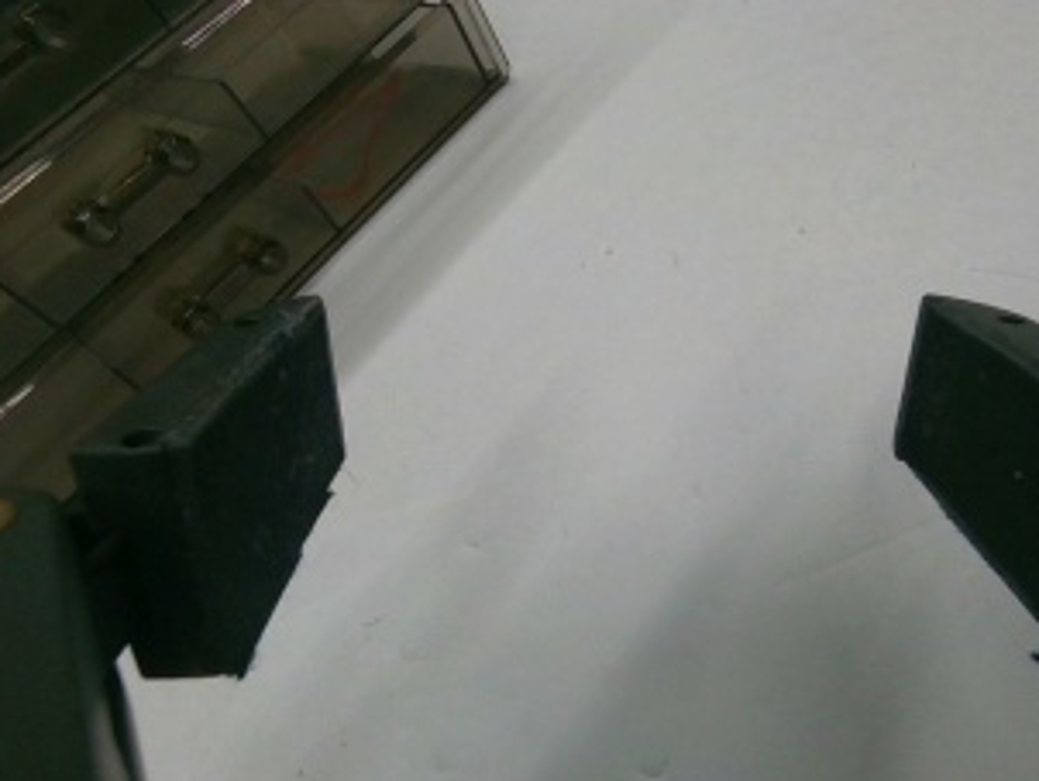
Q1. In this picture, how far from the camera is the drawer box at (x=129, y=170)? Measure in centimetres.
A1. 17.9 cm

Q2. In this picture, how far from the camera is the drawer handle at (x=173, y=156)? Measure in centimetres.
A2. 18.2 cm

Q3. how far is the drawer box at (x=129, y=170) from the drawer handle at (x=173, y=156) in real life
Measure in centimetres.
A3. 1.1 cm

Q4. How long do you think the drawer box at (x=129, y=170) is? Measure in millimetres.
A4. 69 mm

